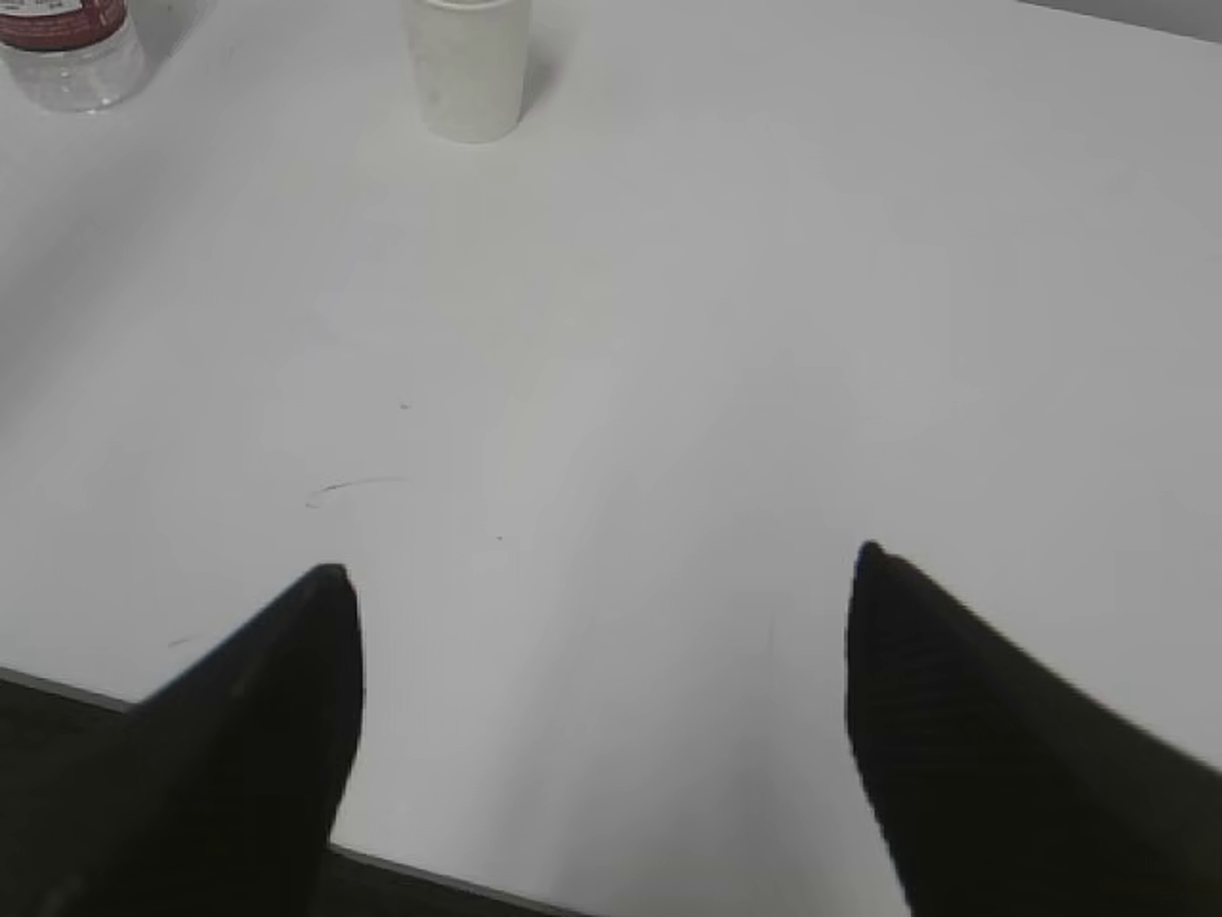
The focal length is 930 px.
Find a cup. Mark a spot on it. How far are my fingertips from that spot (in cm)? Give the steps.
Where the fingertips would meet: pixel (606, 620), depth ≈ 12.1 cm
Cup: pixel (468, 46), depth ≈ 43.5 cm
Ahead = object depth − fingertip depth = 43.5 − 12.1 = 31.4 cm
Right of the fingertips ≈ -6.6 cm
Down from the fingertips ≈ -19.9 cm
Total distance = √(ahead² + right² + down²) = √(31.4² + (-6.6)² + (-19.9)²) = 37.8 cm
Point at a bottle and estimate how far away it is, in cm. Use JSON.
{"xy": [73, 56], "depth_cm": 44.0}
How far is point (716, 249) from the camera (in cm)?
44.6
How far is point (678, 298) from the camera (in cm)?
42.5
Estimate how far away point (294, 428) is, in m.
0.364
